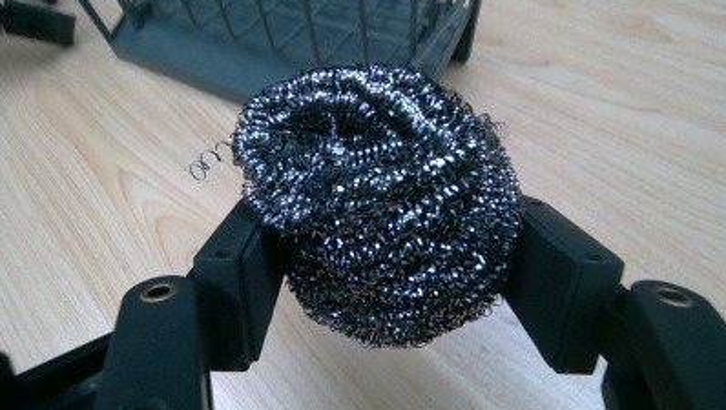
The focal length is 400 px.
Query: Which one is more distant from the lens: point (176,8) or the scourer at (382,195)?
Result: point (176,8)
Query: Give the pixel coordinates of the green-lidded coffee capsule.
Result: not in this picture
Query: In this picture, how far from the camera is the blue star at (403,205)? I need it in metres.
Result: can't see any blue star
